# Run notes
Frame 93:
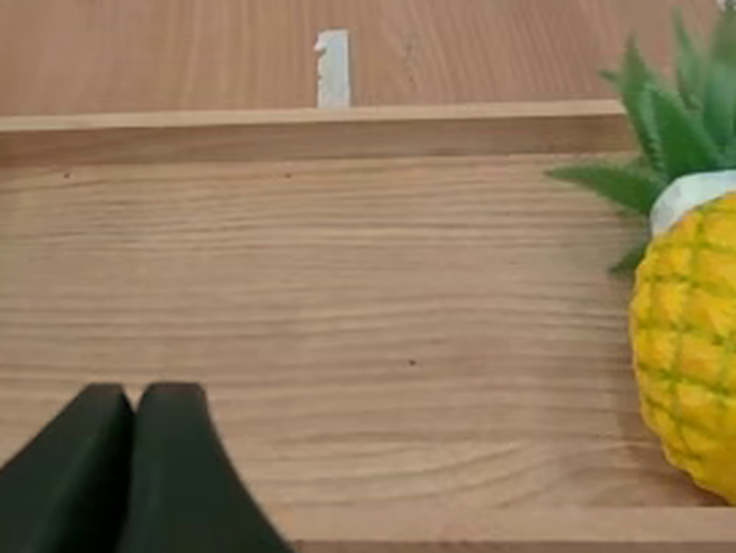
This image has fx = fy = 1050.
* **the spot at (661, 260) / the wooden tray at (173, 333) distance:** 12.9cm
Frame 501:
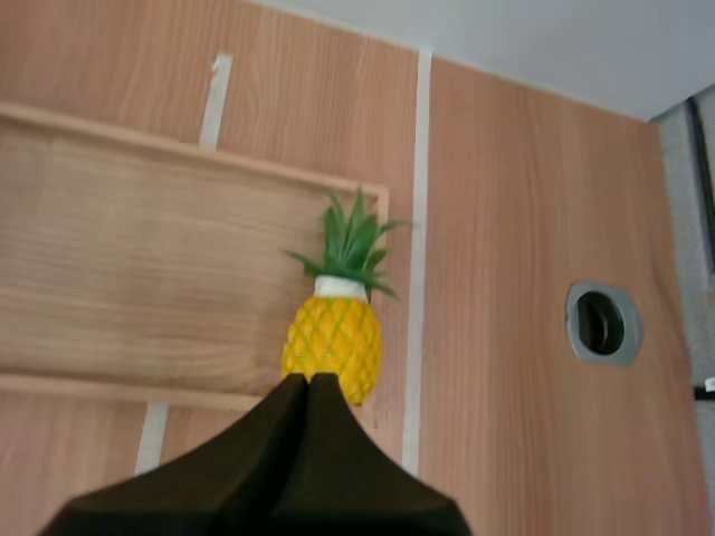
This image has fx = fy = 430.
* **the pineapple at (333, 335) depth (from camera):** 23.4cm
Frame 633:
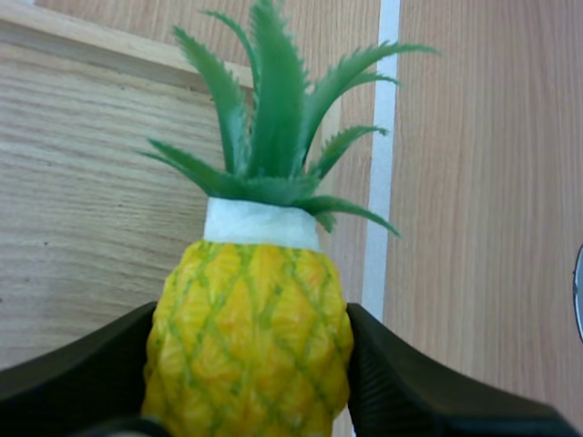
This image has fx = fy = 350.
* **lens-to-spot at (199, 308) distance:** 8.6cm
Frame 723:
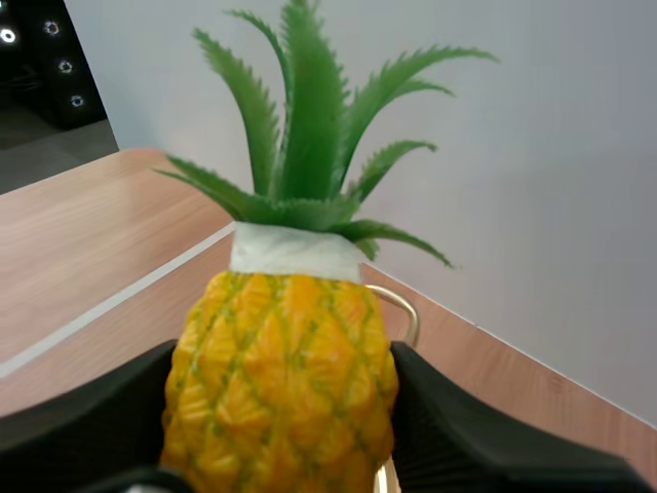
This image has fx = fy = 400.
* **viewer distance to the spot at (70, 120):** 190.3cm
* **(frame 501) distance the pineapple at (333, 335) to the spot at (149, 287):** 12.3cm
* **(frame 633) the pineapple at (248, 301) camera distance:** 8.5cm
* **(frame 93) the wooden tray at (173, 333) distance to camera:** 28.8cm
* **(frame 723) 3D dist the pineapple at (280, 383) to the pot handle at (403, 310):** 30.7cm
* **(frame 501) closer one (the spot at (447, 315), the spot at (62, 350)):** the spot at (62, 350)
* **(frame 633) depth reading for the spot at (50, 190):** 12.5cm
